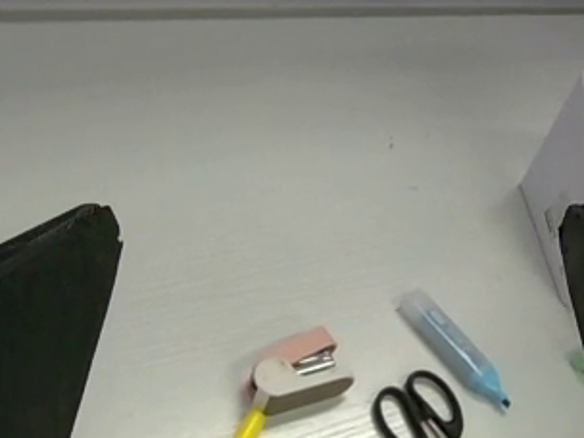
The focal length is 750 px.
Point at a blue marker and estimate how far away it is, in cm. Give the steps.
Pixel: (435, 327)
Edge pixels: (405, 295), (508, 406)
Size in pixels = sqrt((508 - 405)^2 + (406 - 295)^2) = 151 px
Physical size: about 10.4 cm
Distance from the camera = focal length * physical size / size in pixels = 750 * 10.4 / 151 = 51.7 cm
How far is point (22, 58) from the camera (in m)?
0.623
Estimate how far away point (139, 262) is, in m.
0.514
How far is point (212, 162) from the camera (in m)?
0.602
